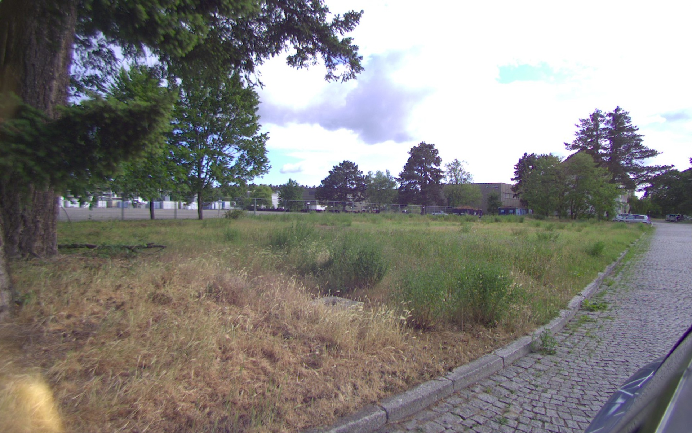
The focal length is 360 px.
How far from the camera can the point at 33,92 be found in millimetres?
5090

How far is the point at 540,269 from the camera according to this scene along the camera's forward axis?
753cm

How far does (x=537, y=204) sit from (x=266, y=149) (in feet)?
155

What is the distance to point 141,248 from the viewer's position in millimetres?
8100

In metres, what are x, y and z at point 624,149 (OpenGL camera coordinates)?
(48.69, 10.30, -61.45)

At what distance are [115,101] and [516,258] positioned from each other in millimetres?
7826

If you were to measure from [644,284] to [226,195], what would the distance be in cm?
2471

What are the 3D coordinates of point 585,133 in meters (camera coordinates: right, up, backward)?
(47.32, 14.67, -69.37)

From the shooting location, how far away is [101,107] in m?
3.44

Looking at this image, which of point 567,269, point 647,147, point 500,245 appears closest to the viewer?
point 567,269

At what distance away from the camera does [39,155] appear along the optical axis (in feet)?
11.4

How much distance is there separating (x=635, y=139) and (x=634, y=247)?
64859 mm

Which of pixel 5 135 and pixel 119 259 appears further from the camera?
pixel 119 259

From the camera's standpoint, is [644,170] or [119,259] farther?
[644,170]

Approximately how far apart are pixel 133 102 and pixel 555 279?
7.64 metres

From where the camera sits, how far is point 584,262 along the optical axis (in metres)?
8.19

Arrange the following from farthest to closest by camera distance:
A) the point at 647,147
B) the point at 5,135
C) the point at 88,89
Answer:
the point at 647,147 > the point at 5,135 > the point at 88,89

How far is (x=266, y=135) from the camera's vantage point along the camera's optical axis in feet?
80.4

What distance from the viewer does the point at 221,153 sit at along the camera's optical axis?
905 inches

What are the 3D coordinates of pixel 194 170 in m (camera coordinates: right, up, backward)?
(-9.28, 2.56, -22.53)

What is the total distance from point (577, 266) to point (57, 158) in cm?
1008

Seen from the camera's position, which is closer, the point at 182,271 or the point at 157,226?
the point at 182,271

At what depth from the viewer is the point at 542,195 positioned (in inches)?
2081
